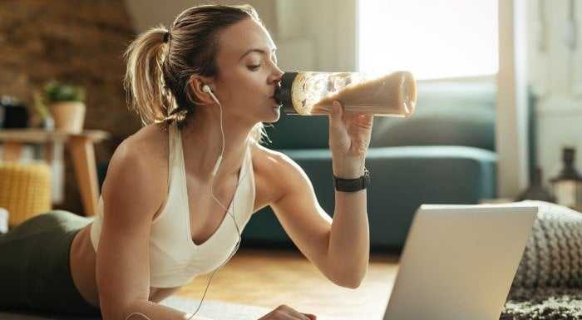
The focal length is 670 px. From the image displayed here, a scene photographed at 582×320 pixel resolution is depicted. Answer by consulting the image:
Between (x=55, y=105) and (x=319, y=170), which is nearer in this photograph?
(x=319, y=170)

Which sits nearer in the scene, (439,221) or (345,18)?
(439,221)

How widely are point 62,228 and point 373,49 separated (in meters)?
2.35

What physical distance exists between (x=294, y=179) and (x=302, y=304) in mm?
497

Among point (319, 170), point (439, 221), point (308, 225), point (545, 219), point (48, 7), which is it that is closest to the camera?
point (439, 221)

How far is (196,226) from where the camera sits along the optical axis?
1172 mm

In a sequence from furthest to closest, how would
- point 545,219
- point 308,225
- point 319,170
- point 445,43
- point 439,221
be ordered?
point 445,43
point 319,170
point 545,219
point 308,225
point 439,221

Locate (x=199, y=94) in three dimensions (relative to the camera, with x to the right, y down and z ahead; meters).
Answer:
(-0.15, -0.11, 1.08)

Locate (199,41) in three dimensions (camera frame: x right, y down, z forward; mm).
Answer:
(-147, -191, 1077)

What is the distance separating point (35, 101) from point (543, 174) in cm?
286

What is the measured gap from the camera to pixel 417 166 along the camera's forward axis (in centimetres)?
260

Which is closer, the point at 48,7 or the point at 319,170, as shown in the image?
the point at 319,170

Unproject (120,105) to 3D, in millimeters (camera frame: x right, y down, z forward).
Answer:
(-1146, -363, 4504)

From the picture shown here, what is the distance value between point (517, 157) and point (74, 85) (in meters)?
2.82

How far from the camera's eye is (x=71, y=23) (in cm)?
423

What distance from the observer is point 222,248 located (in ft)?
3.99

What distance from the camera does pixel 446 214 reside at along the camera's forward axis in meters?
0.90

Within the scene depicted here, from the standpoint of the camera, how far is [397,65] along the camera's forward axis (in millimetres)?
3367

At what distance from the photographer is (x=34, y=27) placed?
402 cm

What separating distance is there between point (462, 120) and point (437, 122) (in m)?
0.11

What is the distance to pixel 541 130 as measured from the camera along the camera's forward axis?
312cm

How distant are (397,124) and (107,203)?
2330 mm

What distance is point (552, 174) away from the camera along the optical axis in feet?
9.10
